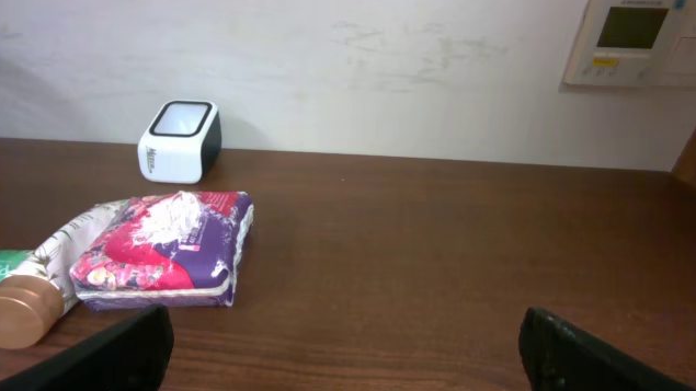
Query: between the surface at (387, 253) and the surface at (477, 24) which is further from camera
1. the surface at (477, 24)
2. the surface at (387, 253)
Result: 1
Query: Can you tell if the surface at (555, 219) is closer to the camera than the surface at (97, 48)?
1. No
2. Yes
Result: 2
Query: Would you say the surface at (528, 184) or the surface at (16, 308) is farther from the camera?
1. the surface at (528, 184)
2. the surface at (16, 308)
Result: 1
